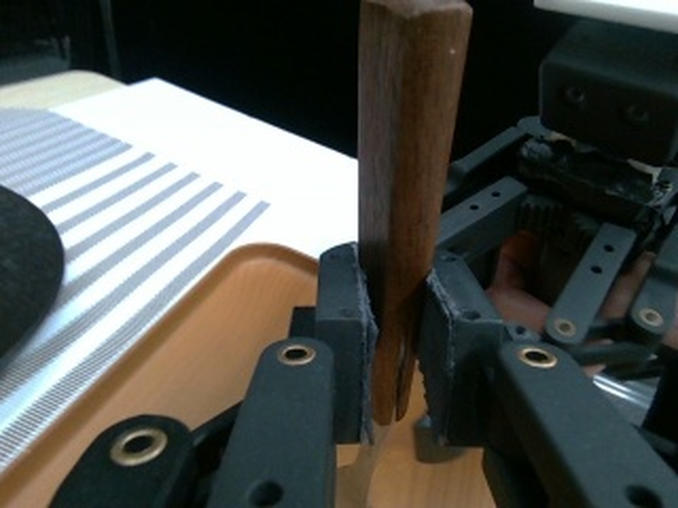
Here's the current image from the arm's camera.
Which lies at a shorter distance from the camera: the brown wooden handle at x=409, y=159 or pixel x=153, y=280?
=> Of pixel x=153, y=280 and the brown wooden handle at x=409, y=159, the one nearer the lens is the brown wooden handle at x=409, y=159.
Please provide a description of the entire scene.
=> In the foreground, the black jaws of a gripper clasp a brown wooden handle above a tray with a light wood finish. To the left are a white and grey striped surface and part of a dark, rounded object. A second black jointed mechanism is visible on the right, with part of a hand behind it, and the background is largely dark.
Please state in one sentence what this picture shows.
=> The picture shows a dark robotic gripper holding a brown wooden handle upright above a light wooden tray.
